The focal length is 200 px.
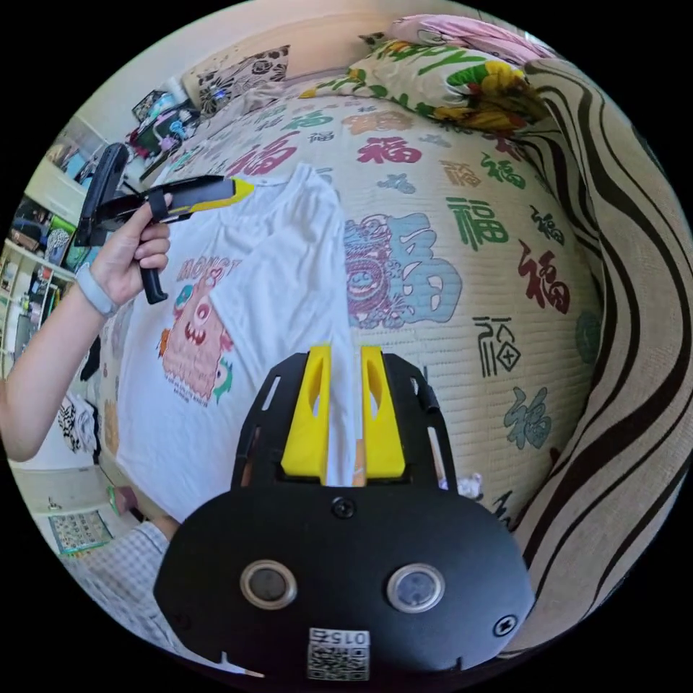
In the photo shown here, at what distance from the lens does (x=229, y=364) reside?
25.8cm

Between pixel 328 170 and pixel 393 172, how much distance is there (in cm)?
12.1

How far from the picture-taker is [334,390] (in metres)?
0.231

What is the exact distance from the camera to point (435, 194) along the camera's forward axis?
25.7cm

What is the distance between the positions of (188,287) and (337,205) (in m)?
0.300

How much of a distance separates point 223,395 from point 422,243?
350mm

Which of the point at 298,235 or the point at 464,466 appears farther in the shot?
the point at 298,235

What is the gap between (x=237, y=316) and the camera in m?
0.266

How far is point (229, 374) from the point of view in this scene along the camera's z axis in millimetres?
257

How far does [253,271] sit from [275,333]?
10.9cm

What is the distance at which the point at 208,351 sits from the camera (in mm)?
267

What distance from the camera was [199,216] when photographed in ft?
1.082

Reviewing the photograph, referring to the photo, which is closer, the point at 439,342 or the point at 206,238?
the point at 439,342

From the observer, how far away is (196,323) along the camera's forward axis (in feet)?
0.917

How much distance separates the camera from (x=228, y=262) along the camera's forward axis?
0.286 m

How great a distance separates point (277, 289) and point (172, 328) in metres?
0.235

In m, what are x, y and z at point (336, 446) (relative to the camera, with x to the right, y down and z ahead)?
(-0.015, 0.110, 0.220)

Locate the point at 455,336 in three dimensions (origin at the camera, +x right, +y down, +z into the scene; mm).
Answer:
(126, -17, 224)

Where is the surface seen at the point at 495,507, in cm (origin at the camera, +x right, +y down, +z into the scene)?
(19.7, 21.1, 18.2)

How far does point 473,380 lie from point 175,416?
1.514 feet

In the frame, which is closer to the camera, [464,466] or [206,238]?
[464,466]
